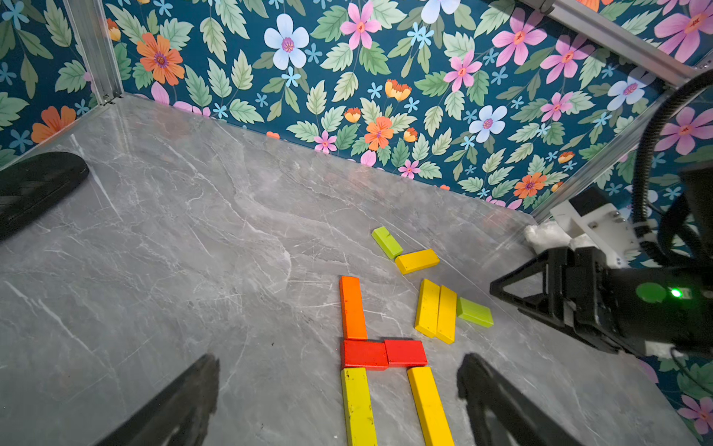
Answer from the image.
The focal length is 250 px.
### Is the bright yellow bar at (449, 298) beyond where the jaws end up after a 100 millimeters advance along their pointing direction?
Yes.

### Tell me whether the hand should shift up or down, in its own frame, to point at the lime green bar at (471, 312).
Shift down.

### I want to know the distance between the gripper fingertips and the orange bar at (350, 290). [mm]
roughly 281 millimeters

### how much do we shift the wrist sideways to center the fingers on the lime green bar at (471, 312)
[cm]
Close to 22.0 centimeters right.

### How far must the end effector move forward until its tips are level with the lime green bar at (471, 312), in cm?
Roughly 25.7 centimeters.

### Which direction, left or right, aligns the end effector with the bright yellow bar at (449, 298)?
Right, that's it.

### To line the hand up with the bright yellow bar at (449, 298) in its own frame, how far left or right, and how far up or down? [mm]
It's 181 millimeters right and 212 millimeters down.

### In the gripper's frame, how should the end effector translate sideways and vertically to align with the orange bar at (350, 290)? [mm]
You'd move 9 millimeters right and 163 millimeters down.

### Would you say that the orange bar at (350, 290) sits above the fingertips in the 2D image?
Yes.

